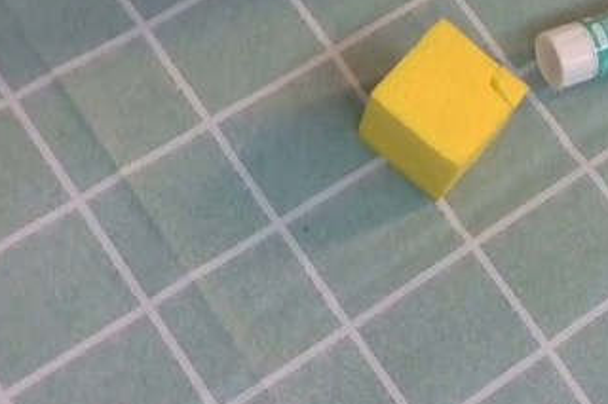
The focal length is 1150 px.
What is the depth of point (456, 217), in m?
0.374
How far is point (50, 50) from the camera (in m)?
0.374
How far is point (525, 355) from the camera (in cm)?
36.3
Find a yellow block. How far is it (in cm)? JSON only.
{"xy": [447, 97], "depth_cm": 34.7}
